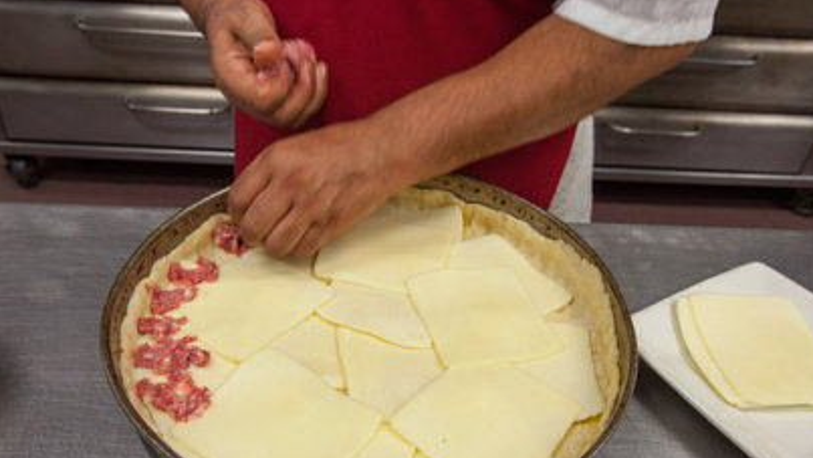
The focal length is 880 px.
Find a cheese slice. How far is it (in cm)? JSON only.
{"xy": [279, 430], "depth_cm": 56.1}
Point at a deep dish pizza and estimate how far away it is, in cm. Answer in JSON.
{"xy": [376, 362], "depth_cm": 62.3}
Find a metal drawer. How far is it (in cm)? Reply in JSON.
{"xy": [87, 39], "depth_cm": 134.4}
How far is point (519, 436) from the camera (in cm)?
57.0
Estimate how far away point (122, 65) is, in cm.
138.5
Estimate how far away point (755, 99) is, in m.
1.428
